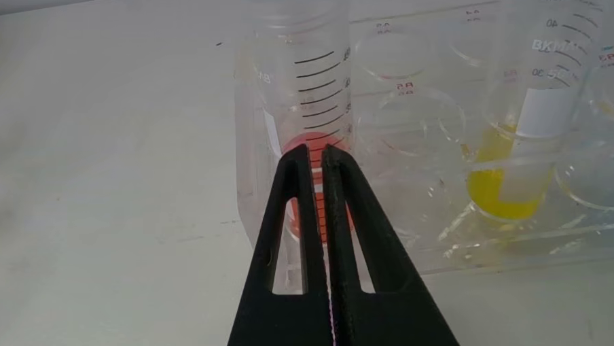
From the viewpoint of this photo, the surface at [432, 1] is 31.0 cm away.
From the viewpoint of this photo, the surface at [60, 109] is 27.5 cm away.
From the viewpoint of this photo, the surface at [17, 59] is 30.7 cm away.
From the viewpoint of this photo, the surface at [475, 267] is 19.9 cm away.
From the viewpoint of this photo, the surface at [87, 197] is 23.4 cm away.
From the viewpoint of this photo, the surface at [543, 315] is 18.6 cm away.
